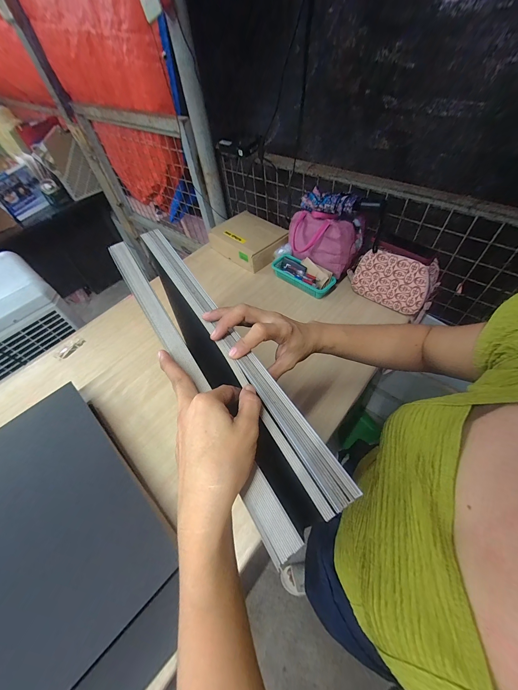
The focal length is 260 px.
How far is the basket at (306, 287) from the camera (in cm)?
87.5
